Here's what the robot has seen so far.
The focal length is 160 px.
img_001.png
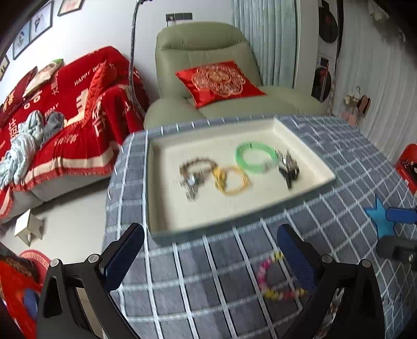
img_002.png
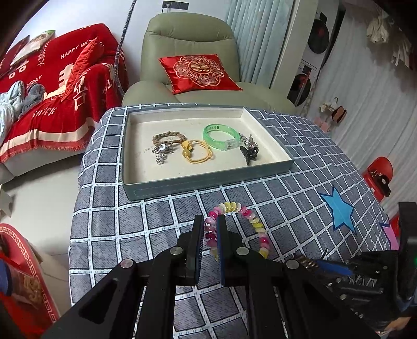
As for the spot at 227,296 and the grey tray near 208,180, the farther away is the grey tray near 208,180.
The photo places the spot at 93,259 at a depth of 5.3 in.
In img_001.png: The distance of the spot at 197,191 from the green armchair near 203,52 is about 44.9 in.
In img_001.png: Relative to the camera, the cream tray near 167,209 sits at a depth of 8.7 in.
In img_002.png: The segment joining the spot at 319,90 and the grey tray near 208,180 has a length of 103.6 in.
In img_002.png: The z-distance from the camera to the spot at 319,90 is 69.2 in.
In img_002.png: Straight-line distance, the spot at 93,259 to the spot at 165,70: 41.3 in.
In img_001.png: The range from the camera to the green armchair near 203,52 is 35.5 in.
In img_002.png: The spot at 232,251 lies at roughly 3.1 in from the camera.
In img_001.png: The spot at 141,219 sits 8.4 in from the camera.
